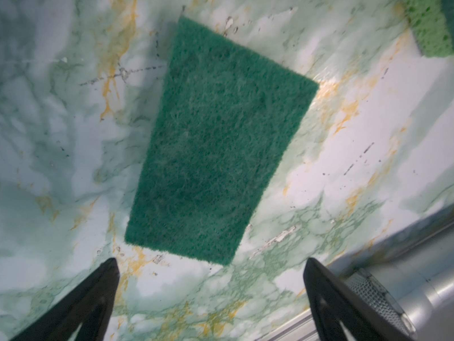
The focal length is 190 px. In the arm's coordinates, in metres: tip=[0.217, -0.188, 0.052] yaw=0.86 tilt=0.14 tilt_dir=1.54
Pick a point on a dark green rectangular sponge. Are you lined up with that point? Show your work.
Dark green rectangular sponge: pixel (235, 105)
Where the gripper would land: (203, 230)
Gap right in the picture ≈ 0.015 m
Gap up in the picture ≈ 0.070 m
Picture right, in the arm's axes = (cos(yaw), sin(yaw)) = (cos(0.86), sin(0.86)) = (0.652, 0.758)
Picture up, in the arm's axes = (-sin(yaw), cos(yaw)) = (-0.758, 0.652)
Move = gap right · picture right + gap up · picture up = 0.015 · (0.652, 0.758) + 0.070 · (-0.758, 0.652) = (-0.043, 0.057) m
New position = tip + move = (0.217, -0.188) + (-0.043, 0.057) = (0.174, -0.131) m
Length of the move = √((-0.043)² + 0.057²) = 0.071 m
Lined up (within 0.02 m)? 0.071 ≥ 0.02, so no
